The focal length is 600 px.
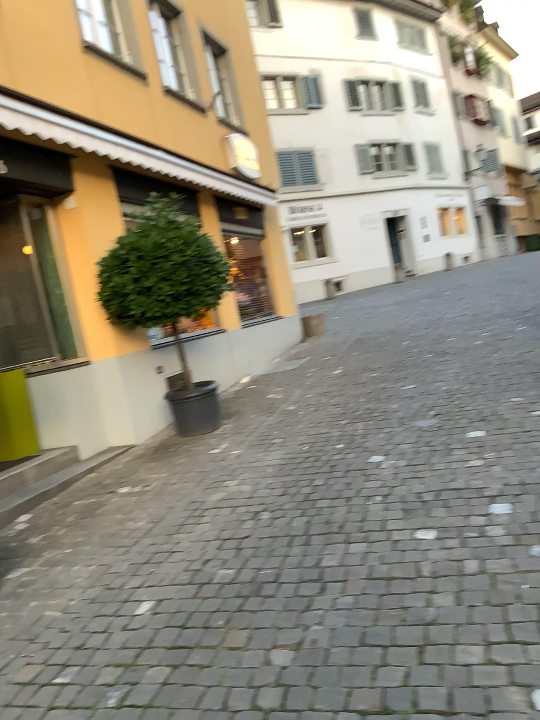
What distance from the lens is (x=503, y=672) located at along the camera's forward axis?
190cm

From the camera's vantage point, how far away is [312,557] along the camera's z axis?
289 centimetres

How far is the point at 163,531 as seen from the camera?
142 inches

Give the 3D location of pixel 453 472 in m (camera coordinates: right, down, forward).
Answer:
(1.09, 0.72, 3.57)

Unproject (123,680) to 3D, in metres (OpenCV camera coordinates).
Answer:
(-0.54, 1.23, 2.25)

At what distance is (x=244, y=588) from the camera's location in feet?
8.96

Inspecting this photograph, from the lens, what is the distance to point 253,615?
2492 millimetres

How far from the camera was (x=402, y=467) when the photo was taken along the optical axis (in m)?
3.85

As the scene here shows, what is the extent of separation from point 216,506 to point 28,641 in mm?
1414

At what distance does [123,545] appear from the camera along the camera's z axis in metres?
3.50

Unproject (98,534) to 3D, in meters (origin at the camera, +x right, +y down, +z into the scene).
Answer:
(-1.06, 1.13, 3.74)

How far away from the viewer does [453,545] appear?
272 centimetres

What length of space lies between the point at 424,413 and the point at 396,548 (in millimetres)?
2258

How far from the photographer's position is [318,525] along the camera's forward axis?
3234 mm

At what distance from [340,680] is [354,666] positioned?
76 mm
